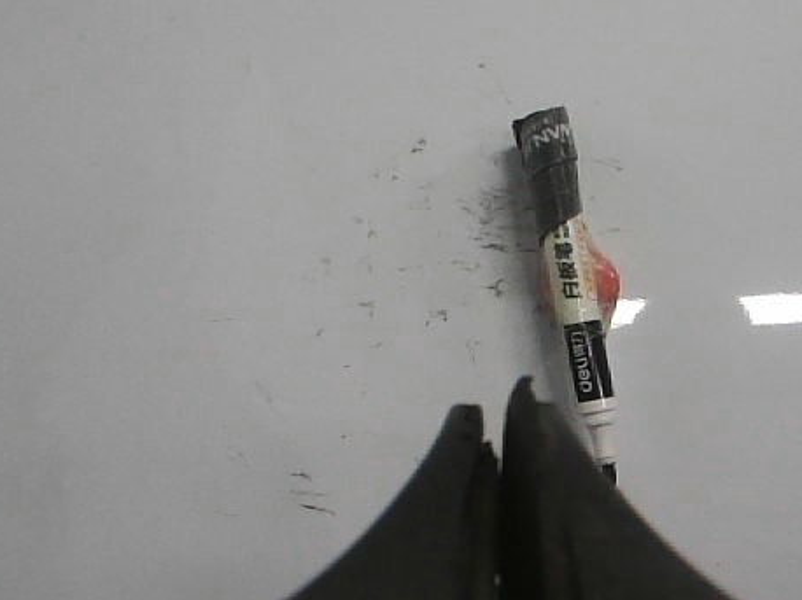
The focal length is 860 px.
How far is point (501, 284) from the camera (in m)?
0.338
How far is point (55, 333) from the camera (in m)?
0.341
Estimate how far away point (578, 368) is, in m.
0.323
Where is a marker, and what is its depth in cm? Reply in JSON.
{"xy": [580, 277], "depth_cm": 32.1}
